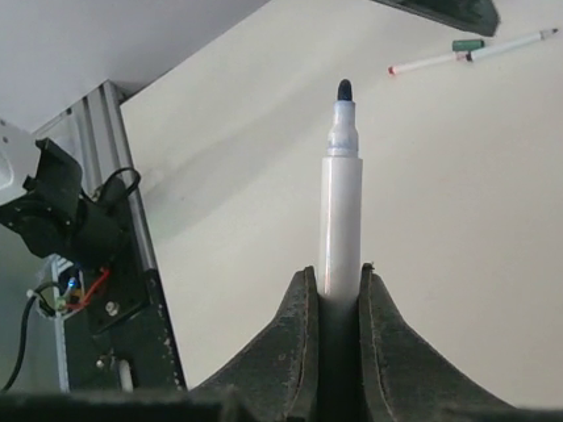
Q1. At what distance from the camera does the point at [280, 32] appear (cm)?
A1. around 72 centimeters

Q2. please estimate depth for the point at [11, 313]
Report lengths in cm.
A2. around 69 centimeters

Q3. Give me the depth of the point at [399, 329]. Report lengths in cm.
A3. around 10 centimeters

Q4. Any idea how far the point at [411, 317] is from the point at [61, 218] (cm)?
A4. around 35 centimeters

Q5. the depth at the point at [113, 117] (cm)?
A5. around 80 centimeters

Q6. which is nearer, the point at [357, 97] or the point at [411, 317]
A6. the point at [411, 317]

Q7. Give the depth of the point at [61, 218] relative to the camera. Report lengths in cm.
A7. around 57 centimeters

